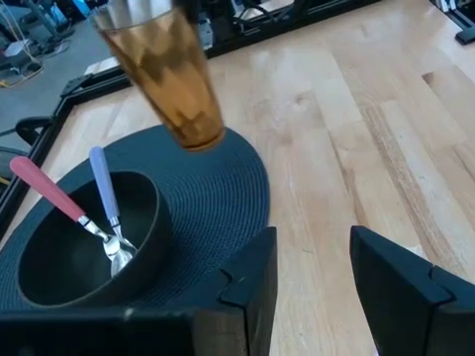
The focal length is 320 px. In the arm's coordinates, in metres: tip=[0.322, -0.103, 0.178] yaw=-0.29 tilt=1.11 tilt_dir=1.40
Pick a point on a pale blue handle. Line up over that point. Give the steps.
Pale blue handle: at (103, 190)
Where the gripper would land: below the image
Offset right in the image ≈ -0.227 m
Offset up in the image ≈ 0.159 m
Image right, in the arm's axes = (cos(yaw), sin(yaw)) = (cos(-0.29), sin(-0.29)) = (0.958, -0.286)
Image up, in the arm's axes = (-sin(yaw), cos(yaw)) = (0.286, 0.958)
Move = offset right · image right + offset up · image up = -0.227 · (0.958, -0.286) + 0.159 · (0.286, 0.958) = (-0.172, 0.217) m
New position = tip + move = (0.322, -0.103) + (-0.172, 0.217) = (0.150, 0.114) m
Distance to move = √((-0.172)² + 0.217²) = 0.277 m
Lined up to begin with (within 0.02 m)? 0.277 ≥ 0.02, so no
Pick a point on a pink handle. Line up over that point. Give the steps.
Pink handle: at (47, 188)
Where the gripper would land: below the image
Offset right in the image ≈ -0.280 m
Offset up in the image ≈ 0.158 m
Image right, in the arm's axes = (cos(yaw), sin(yaw)) = (cos(-0.29), sin(-0.29)) = (0.958, -0.286)
Image up, in the arm's axes = (-sin(yaw), cos(yaw)) = (0.286, 0.958)
Move = offset right · image right + offset up · image up = -0.280 · (0.958, -0.286) + 0.158 · (0.286, 0.958) = (-0.223, 0.231) m
New position = tip + move = (0.322, -0.103) + (-0.223, 0.231) = (0.099, 0.128) m
Distance to move = √((-0.223)² + 0.231²) = 0.321 m
Lined up to begin with (within 0.02 m)? 0.321 ≥ 0.02, so no
